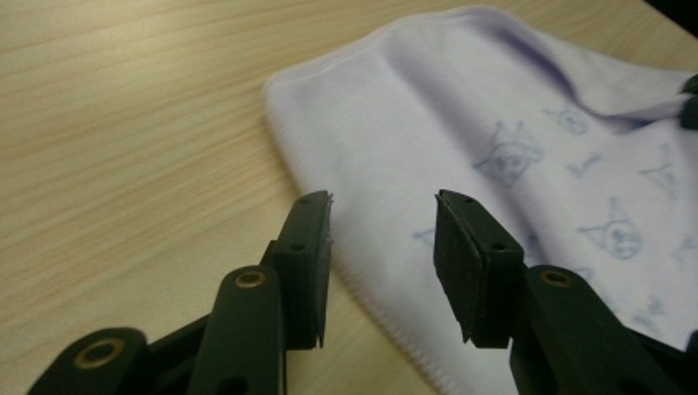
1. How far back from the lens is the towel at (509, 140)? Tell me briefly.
The range from the camera to the towel at (509, 140) is 17.3 centimeters.
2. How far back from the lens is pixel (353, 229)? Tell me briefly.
The range from the camera to pixel (353, 229) is 13.6 centimeters.
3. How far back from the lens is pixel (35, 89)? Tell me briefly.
The range from the camera to pixel (35, 89) is 12.8 centimeters.
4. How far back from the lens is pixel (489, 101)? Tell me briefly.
The range from the camera to pixel (489, 101) is 19.1 centimeters.
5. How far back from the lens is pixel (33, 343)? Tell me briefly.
The range from the camera to pixel (33, 343) is 9.2 centimeters.
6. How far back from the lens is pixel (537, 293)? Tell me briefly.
The range from the camera to pixel (537, 293) is 6.3 centimeters.
